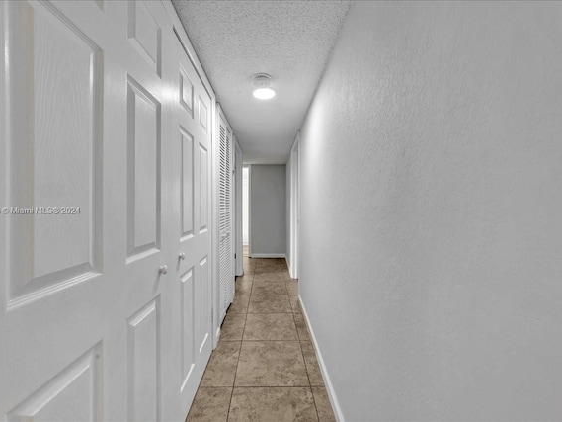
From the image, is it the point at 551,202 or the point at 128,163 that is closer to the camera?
the point at 551,202

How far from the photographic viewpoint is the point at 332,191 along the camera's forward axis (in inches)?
73.2

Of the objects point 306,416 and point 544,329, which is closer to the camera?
point 544,329

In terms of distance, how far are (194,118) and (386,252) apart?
1.40 metres

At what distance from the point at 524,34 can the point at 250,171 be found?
6.40m

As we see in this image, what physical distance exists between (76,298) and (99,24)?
28.8 inches

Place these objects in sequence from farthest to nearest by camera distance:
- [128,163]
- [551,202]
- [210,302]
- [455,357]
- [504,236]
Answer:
[210,302] > [128,163] > [455,357] > [504,236] > [551,202]

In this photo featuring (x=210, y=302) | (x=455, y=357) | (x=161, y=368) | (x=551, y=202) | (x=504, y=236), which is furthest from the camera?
(x=210, y=302)

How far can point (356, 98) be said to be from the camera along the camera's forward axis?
1.34 meters

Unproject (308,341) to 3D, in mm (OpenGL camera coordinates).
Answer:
(246, -1188, -2588)

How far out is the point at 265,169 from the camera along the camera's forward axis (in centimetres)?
676

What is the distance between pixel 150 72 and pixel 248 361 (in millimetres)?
2109

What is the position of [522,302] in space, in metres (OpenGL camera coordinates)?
(0.39, -0.15, -0.47)

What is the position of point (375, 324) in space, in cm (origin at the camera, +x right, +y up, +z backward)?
(36, -43, -108)

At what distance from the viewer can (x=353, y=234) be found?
1393mm

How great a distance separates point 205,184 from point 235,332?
60.3 inches

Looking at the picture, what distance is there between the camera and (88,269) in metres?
0.73

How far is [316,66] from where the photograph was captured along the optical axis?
202 cm

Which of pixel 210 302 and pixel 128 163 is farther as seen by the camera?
pixel 210 302

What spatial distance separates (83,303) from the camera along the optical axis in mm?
699

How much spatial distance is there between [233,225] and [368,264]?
320 cm

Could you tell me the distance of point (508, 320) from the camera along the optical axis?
0.50 meters

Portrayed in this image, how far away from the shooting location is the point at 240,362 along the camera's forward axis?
2231mm
